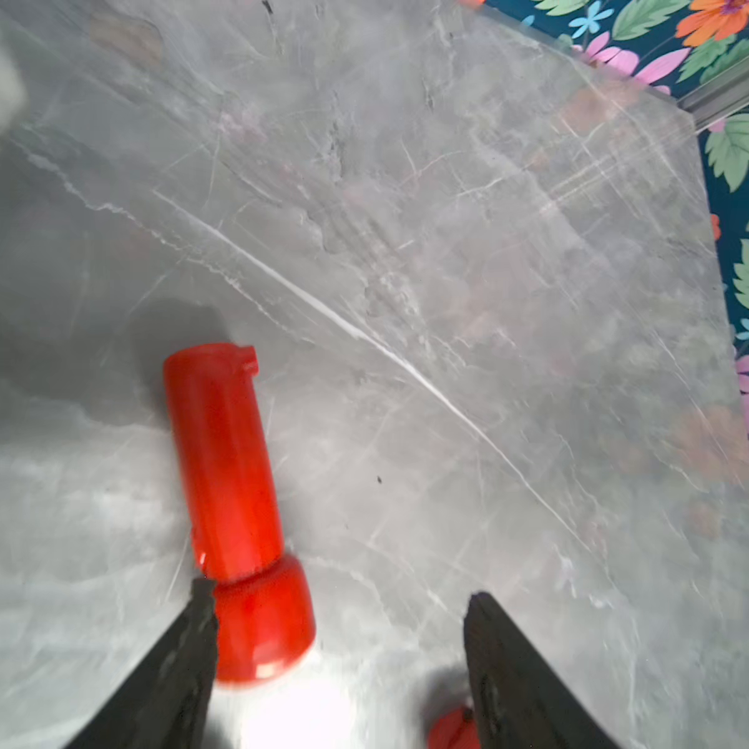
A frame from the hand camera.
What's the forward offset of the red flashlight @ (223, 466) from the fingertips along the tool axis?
2.6 inches.
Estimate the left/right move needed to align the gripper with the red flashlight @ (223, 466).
Left 1.9 inches.
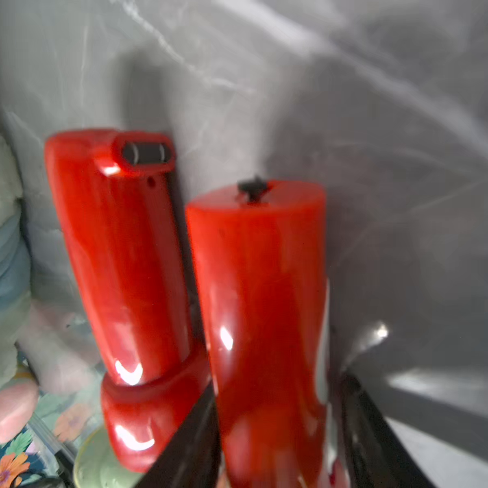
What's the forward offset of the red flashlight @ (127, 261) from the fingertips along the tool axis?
0.6 inches.
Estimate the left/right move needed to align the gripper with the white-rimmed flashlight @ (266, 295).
Left 0.1 inches.
